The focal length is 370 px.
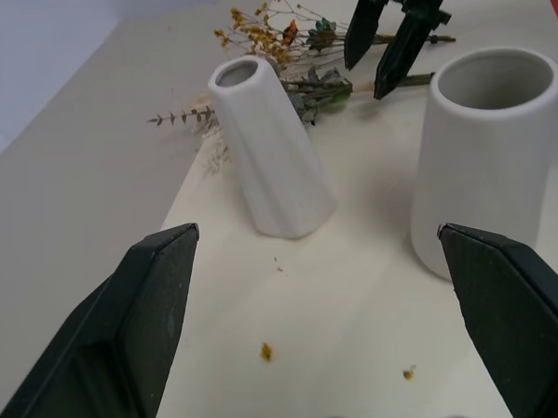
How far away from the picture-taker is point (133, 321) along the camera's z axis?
2.47 inches

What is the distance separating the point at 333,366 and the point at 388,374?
0.036 metres

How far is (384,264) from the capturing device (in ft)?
0.911

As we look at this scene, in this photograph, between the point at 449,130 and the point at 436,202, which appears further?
the point at 436,202

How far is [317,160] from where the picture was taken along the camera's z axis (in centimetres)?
29.2

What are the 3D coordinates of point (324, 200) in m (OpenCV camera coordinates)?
(0.039, -0.007, 0.313)

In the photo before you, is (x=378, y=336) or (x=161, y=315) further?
(x=378, y=336)

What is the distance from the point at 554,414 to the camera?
0.205 feet

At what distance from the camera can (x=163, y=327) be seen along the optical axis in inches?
2.96

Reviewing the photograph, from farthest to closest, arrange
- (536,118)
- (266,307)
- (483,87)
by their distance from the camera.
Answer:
(266,307) → (483,87) → (536,118)

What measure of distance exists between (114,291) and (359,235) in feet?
0.835

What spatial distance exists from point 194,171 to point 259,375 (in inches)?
9.65

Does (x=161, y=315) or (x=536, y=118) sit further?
(x=536, y=118)

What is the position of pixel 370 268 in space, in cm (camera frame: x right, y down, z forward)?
(7.0, 4.6, 27.9)

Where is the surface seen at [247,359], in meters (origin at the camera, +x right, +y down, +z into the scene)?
(-0.023, 0.109, 0.265)

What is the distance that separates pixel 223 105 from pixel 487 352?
0.677ft

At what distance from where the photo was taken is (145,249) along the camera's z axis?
77 millimetres

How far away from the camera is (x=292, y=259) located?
1.011 ft

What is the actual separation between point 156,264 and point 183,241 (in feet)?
0.057

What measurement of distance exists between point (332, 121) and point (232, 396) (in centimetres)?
28.8

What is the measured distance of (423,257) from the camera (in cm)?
24.7

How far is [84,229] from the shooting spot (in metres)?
0.420

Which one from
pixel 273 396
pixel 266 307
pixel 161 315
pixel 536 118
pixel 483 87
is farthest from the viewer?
pixel 266 307
